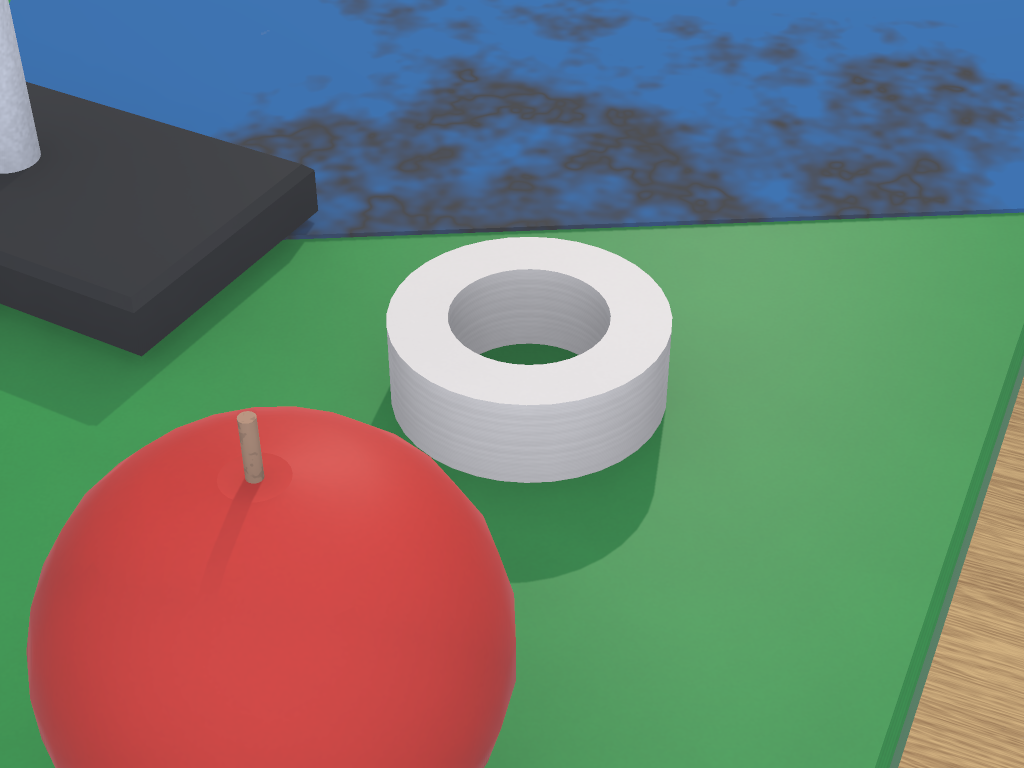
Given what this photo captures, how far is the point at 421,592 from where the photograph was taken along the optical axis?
20.5 cm

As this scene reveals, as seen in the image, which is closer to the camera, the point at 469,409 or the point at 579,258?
the point at 469,409

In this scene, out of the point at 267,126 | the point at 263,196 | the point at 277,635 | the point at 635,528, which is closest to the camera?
the point at 277,635

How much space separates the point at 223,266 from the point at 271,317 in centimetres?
1.5

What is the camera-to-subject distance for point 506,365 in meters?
0.300

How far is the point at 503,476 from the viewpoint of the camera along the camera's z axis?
0.302m

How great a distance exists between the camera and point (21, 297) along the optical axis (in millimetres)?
338

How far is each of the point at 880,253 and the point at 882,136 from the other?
0.052 meters

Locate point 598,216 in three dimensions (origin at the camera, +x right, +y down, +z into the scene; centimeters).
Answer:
(2.0, -3.9, 37.4)

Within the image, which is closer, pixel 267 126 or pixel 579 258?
pixel 579 258

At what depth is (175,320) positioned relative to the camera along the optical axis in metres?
0.335

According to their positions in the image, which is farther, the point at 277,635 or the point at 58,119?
the point at 58,119

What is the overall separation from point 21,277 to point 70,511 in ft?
0.207

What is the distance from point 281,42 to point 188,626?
280 mm

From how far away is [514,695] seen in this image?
0.858ft

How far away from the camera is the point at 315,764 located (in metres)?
0.197

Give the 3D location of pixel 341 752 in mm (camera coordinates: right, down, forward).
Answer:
(-21, 46, 197)

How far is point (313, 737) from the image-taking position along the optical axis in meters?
0.196

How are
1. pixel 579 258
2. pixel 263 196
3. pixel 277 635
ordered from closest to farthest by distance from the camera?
1. pixel 277 635
2. pixel 579 258
3. pixel 263 196

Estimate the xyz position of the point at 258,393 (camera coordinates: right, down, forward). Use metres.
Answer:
(-0.052, 0.002, 0.324)

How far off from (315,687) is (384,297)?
165 mm

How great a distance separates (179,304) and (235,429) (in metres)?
0.123

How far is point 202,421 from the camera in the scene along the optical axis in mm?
226
